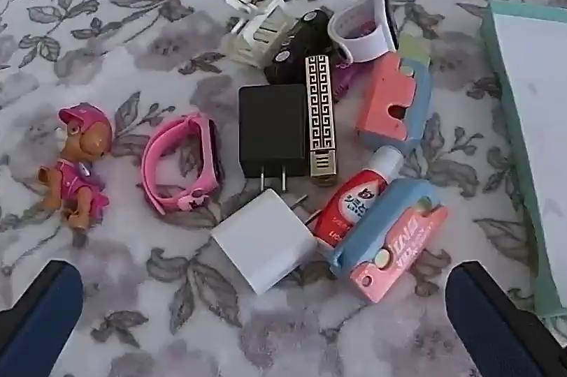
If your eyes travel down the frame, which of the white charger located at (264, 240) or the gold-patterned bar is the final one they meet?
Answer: the white charger
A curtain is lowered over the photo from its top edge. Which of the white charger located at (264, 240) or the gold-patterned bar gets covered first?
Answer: the gold-patterned bar
